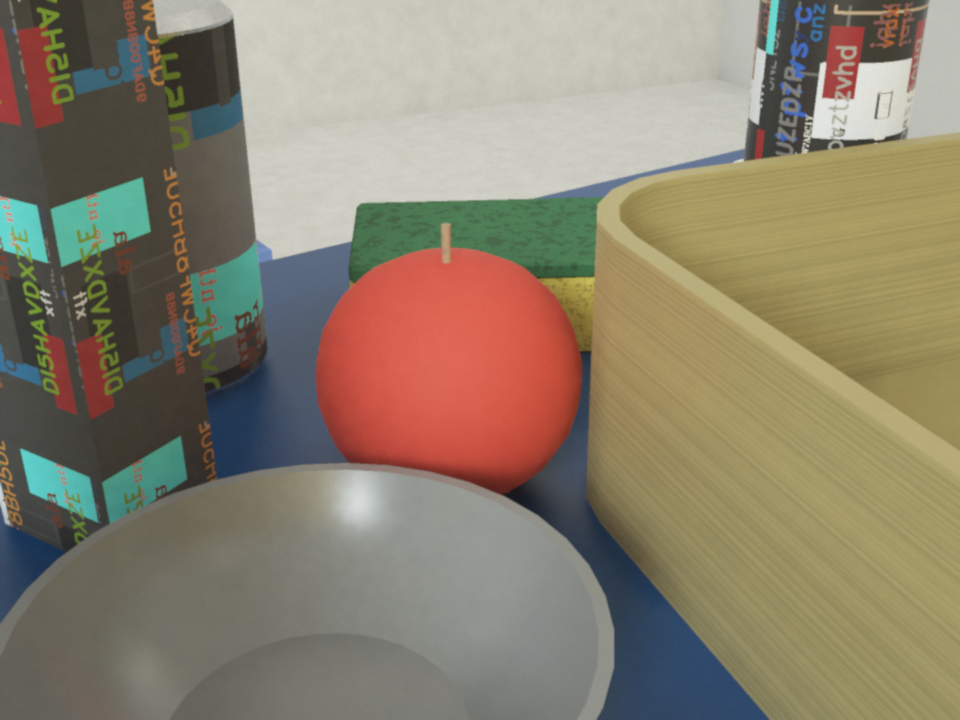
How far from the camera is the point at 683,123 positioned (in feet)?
12.464

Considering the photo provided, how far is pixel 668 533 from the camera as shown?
269mm

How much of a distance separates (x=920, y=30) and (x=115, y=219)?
0.256m

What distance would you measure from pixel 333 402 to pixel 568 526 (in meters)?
0.072

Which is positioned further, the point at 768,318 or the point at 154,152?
the point at 768,318

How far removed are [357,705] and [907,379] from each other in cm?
22.4

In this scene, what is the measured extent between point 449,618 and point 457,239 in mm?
177

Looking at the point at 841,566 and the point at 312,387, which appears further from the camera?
the point at 312,387

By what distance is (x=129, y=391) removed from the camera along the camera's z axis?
27.2cm

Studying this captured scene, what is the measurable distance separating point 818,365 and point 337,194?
118.77 inches

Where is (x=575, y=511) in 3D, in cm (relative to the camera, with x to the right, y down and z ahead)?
(2.6, 4.2, 31.0)

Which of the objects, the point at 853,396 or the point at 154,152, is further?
the point at 154,152

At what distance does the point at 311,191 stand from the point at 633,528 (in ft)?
9.787

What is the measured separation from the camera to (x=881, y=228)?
1.137 feet

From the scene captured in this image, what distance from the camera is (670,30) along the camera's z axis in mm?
4204

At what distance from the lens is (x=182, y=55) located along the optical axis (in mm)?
319

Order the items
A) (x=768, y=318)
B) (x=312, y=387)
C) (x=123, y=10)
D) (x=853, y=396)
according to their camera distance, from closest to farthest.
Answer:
(x=853, y=396) < (x=123, y=10) < (x=768, y=318) < (x=312, y=387)

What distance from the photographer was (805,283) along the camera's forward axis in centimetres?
34.4

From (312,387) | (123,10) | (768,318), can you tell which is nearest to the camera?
(123,10)

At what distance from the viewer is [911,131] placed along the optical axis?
3.500 metres

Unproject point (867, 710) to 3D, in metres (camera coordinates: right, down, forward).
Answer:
(0.071, 0.065, 0.207)

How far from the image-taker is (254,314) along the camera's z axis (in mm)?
373

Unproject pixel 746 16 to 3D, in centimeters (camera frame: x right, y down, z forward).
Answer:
(98.2, -126.6, 414.3)
